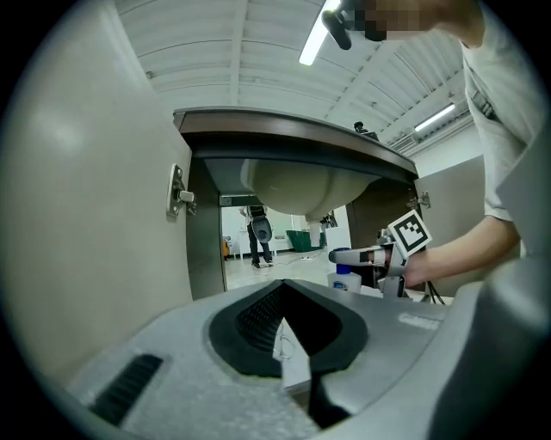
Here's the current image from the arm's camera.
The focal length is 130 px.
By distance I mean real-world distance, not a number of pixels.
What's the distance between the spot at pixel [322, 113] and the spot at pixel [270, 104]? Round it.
Close to 111 centimetres.
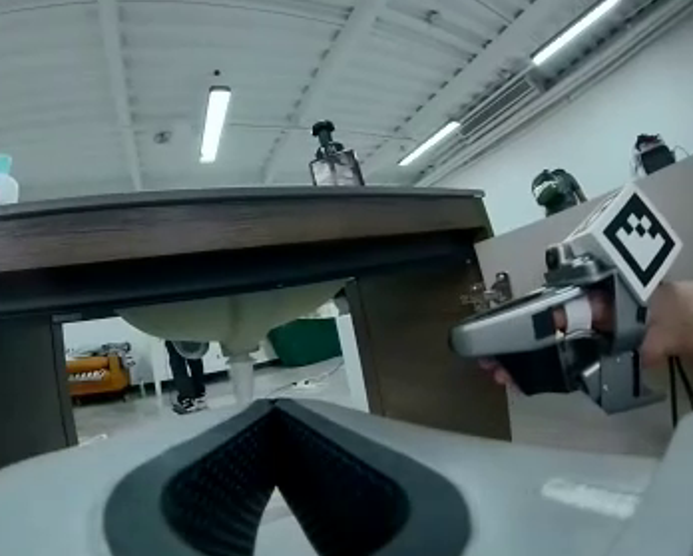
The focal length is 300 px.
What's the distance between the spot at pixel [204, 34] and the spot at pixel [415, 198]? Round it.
Close to 263 centimetres.
